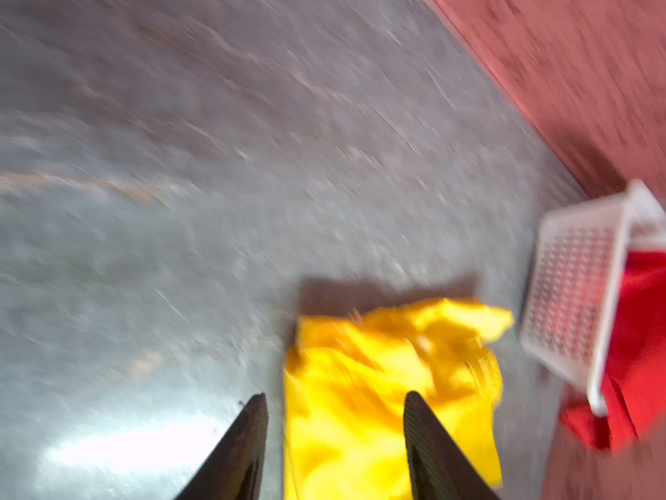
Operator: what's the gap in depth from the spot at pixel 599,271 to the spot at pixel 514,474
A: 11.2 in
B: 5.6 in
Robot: B: 5.6 in
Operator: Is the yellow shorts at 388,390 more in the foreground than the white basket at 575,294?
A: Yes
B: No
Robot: A: Yes
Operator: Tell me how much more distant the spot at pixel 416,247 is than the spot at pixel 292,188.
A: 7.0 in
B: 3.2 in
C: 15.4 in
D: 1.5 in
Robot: B: 3.2 in
